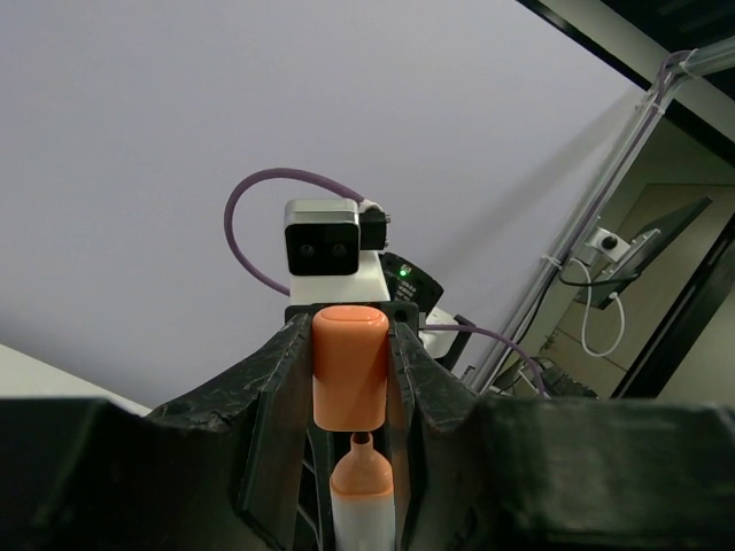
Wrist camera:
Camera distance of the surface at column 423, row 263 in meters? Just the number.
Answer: 0.77
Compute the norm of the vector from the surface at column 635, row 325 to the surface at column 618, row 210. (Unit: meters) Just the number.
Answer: 0.92
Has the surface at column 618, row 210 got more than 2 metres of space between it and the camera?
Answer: Yes
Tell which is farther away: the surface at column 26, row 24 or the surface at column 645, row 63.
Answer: surface at column 645, row 63
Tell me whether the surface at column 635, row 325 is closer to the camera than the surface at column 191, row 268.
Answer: No
